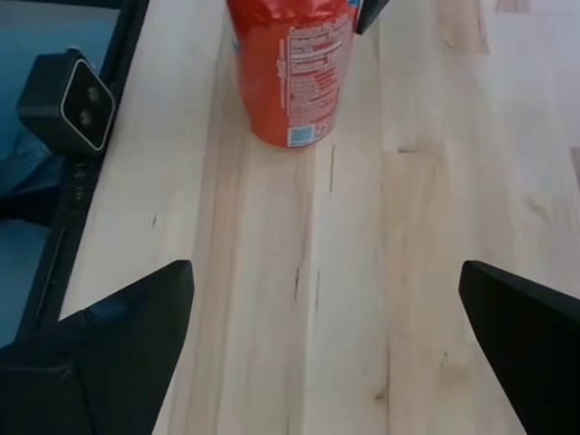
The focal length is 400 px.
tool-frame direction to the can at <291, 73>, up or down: up
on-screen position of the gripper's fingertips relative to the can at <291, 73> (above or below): below
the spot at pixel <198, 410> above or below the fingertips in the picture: below
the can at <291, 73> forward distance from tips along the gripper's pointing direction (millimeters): 111
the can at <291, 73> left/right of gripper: left
